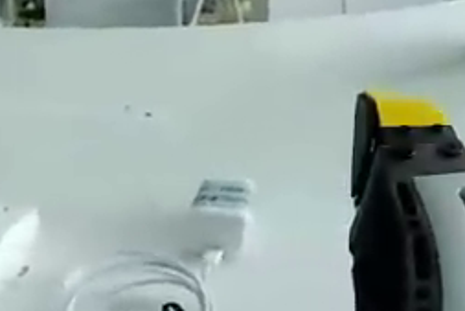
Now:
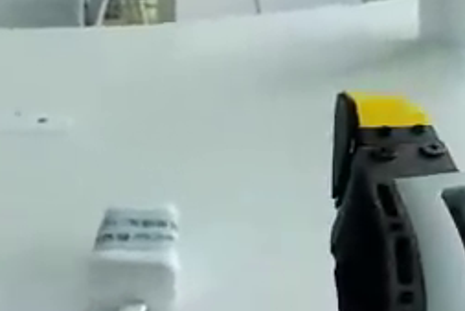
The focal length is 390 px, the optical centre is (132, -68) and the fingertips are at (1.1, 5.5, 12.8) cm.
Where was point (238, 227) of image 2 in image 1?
[299, 199]
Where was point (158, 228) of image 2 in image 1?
[238, 193]
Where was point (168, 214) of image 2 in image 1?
[245, 184]
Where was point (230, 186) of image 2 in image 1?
[298, 169]
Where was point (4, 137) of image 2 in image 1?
[108, 126]
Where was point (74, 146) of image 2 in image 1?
[170, 135]
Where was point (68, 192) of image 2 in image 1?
[168, 169]
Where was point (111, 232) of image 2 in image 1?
[205, 195]
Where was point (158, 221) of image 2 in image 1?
[238, 188]
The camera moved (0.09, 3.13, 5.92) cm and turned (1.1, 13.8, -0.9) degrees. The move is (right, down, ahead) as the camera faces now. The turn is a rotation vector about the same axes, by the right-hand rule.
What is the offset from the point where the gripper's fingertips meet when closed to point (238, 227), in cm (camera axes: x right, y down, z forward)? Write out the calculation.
Match in image 1: (299, 199)
Lens distortion: too large to triangulate
Depth: about 16.7 cm
Right of the camera: about 5.9 cm
Down from the camera: about 16.6 cm
Offset = (right, down, depth) - fingertips = (5.9, 16.6, 16.7) - (1.1, 5.5, 12.8) = (4.8, 11.1, 3.9) cm
Between the fingers? no
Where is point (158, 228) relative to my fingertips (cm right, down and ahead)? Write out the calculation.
Match in image 1: (238, 193)
Lens distortion: too large to triangulate
Depth: about 13.7 cm
Right of the camera: about 1.2 cm
Down from the camera: about 13.2 cm
Offset = (right, down, depth) - fingertips = (1.2, 13.2, 13.7) - (1.1, 5.5, 12.8) = (0.1, 7.7, 0.9) cm
Between the fingers? no
